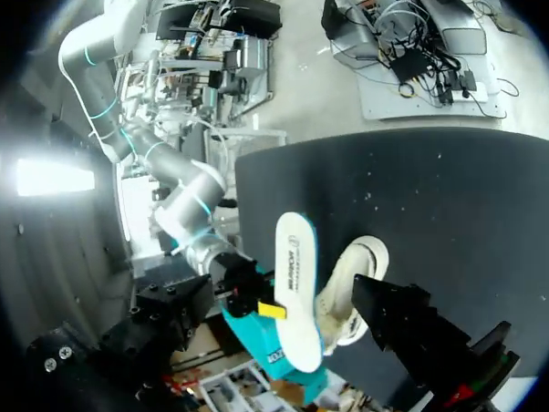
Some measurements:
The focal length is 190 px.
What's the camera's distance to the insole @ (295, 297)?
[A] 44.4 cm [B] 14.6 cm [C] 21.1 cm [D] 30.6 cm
C
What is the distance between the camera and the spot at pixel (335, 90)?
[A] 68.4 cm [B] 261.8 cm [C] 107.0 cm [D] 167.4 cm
C
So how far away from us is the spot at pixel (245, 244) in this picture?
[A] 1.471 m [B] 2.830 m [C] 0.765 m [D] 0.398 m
C
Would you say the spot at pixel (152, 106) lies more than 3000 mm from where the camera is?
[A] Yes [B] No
B
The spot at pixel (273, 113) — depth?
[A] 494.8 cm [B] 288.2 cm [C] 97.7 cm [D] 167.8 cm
D
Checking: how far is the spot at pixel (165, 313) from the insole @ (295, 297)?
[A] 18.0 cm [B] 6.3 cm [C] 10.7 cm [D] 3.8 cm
A
